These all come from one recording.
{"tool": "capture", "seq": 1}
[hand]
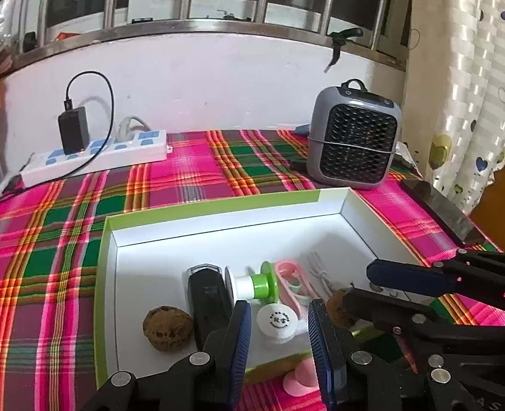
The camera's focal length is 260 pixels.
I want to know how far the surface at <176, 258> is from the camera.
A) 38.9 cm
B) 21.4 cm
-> B
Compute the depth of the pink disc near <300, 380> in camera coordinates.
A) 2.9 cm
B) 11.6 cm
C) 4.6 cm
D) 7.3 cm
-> B
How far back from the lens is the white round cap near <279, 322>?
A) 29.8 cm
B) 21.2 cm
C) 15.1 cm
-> C
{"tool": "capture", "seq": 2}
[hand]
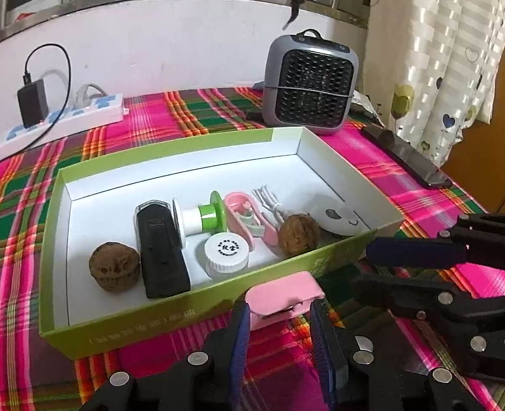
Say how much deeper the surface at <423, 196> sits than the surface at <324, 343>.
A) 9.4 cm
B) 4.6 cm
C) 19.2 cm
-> C
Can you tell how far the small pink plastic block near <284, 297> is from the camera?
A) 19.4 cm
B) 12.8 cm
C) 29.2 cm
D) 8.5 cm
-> B
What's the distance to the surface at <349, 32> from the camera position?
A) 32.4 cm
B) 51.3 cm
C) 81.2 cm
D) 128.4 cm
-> B
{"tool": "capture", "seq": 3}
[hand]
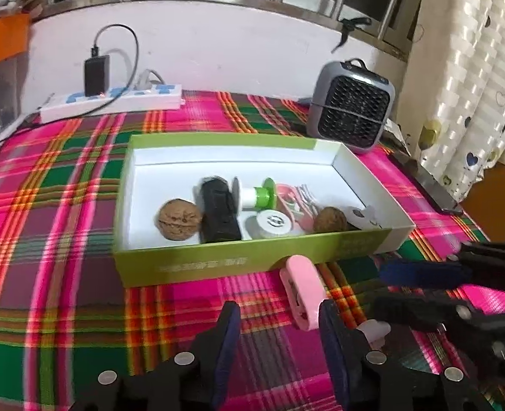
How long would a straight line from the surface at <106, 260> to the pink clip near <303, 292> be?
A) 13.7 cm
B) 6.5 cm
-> A
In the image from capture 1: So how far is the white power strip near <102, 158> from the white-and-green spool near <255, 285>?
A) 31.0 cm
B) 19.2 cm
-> A
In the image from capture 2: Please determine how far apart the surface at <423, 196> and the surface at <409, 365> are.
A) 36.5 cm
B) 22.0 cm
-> B
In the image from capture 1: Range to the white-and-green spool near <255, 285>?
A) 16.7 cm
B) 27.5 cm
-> A
